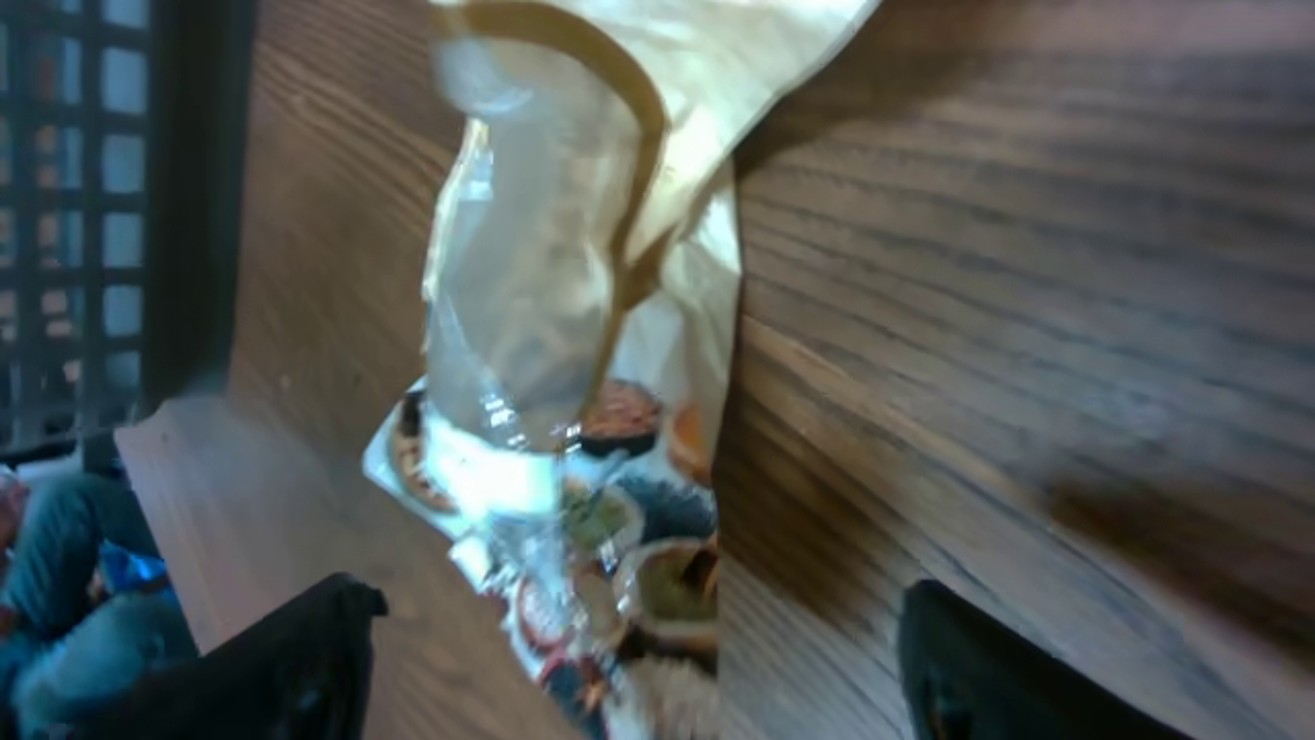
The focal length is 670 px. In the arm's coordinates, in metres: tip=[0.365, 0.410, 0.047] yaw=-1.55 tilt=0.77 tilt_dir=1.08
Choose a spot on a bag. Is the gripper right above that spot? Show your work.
Bag: at (545, 445)
Going straight down, the gripper lands at: (710, 581)
Error right in the picture ≈ -0.025 m
Error up in the picture ≈ 0.021 m
Picture right, in the arm's axes = (cos(yaw), sin(yaw)) = (cos(-1.55), sin(-1.55)) = (0.021, -1.000)
Picture up, in the arm's axes = (-sin(yaw), cos(yaw)) = (1.000, 0.021)
Move = error right · picture right + error up · picture up = -0.025 · (0.021, -1.000) + 0.021 · (1.000, 0.021) = (0.020, 0.025) m
New position = tip + move = (0.365, 0.410) + (0.020, 0.025) = (0.385, 0.435) m
Distance to move = √(0.020² + 0.025²) = 0.032 m
Lined up (within 0.02 m)? 0.032 ≥ 0.02, so no
